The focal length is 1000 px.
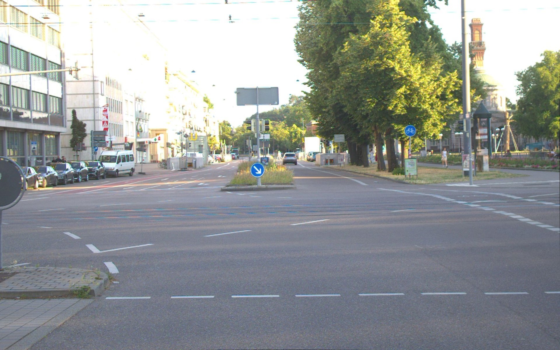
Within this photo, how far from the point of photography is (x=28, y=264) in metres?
14.9

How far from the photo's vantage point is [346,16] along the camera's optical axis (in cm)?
6898

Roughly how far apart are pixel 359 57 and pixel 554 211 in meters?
43.0

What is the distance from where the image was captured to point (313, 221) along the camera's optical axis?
21.9 metres

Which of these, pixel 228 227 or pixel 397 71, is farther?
pixel 397 71

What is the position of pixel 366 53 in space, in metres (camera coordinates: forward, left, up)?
(60.96, -5.40, 7.16)

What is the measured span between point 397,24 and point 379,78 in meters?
3.50

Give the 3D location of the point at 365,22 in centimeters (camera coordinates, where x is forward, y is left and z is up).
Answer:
(6858, -597, 1015)

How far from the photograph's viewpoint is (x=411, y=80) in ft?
190

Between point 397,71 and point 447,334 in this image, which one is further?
point 397,71

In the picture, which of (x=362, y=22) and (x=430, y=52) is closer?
(x=430, y=52)

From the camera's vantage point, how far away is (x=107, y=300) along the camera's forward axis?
11.0m

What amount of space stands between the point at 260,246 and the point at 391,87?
44939 mm

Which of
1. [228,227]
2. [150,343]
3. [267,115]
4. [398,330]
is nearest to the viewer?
[150,343]

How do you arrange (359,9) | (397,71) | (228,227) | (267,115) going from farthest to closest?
(359,9) → (397,71) → (267,115) → (228,227)

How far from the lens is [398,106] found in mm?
58501

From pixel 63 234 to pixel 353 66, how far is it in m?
49.6

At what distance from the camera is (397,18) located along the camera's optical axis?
2381 inches

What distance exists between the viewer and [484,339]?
8.61 metres

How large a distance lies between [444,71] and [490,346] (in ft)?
181

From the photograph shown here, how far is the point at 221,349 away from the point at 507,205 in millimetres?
18400

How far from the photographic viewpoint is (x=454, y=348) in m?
8.17

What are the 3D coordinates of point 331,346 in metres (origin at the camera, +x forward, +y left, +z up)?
(8.21, -0.44, -1.43)
